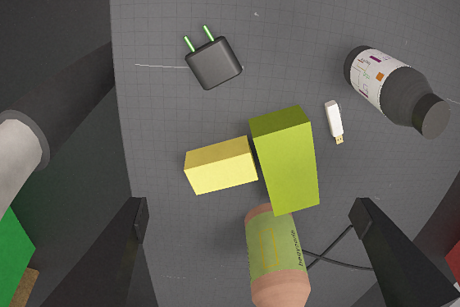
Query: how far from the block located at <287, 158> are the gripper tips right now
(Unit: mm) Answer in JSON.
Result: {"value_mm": 131}
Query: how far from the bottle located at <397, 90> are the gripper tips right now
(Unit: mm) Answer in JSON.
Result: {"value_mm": 136}
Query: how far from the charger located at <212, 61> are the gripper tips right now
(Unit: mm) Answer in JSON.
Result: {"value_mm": 138}
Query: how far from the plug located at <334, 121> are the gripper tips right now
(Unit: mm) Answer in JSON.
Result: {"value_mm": 174}
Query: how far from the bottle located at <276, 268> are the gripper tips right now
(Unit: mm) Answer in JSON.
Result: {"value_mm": 163}
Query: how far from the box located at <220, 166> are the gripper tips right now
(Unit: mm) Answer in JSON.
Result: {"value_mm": 129}
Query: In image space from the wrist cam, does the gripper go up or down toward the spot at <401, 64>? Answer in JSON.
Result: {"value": "up"}
